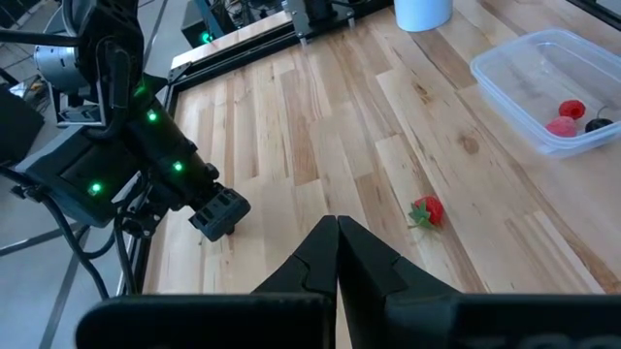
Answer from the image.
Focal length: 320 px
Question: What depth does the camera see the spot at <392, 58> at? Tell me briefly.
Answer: The spot at <392, 58> sits 547 mm from the camera.

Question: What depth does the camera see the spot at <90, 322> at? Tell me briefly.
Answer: The spot at <90, 322> sits 35 mm from the camera.

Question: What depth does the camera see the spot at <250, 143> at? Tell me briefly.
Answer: The spot at <250, 143> sits 533 mm from the camera.

